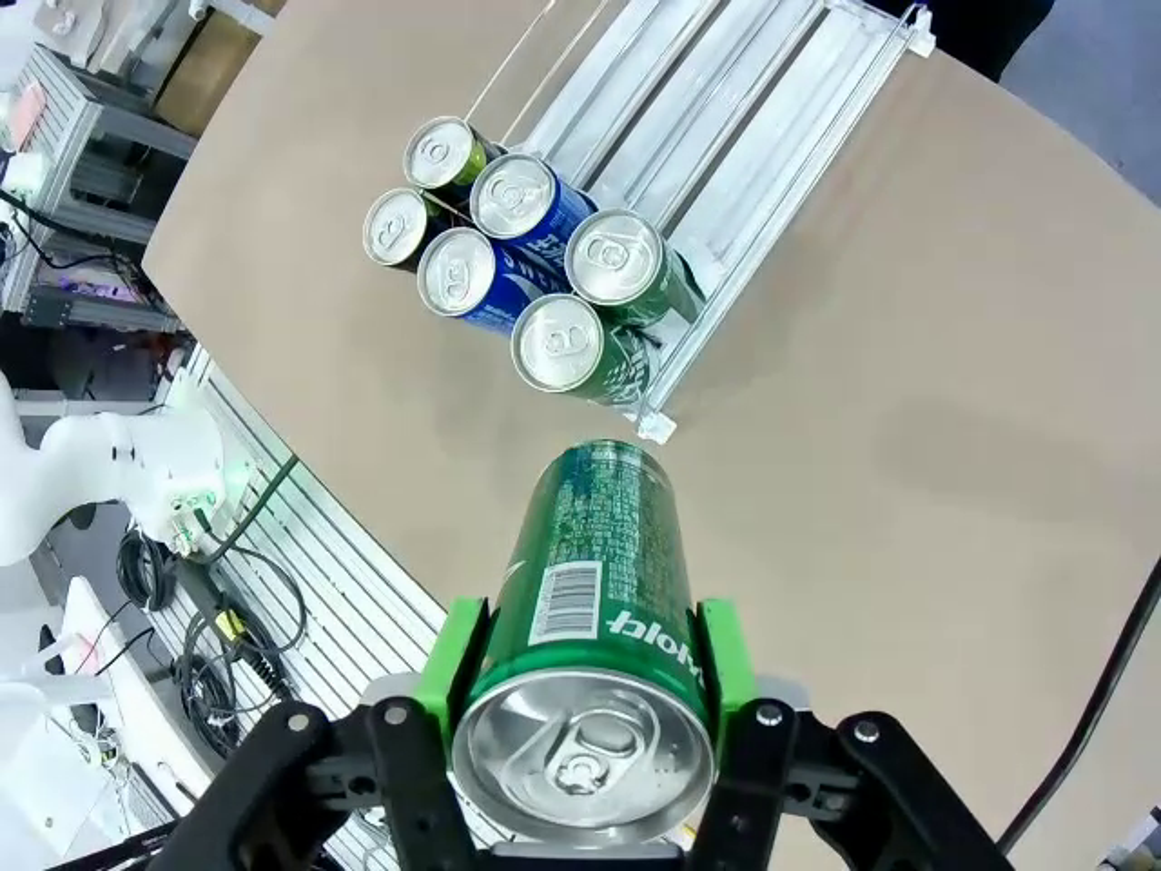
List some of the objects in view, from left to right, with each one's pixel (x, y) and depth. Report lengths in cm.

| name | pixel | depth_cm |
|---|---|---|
| blue soda can | [465, 274] | 35.6 |
| blue soda can | [517, 200] | 34.6 |
| metal can rack | [713, 122] | 43.9 |

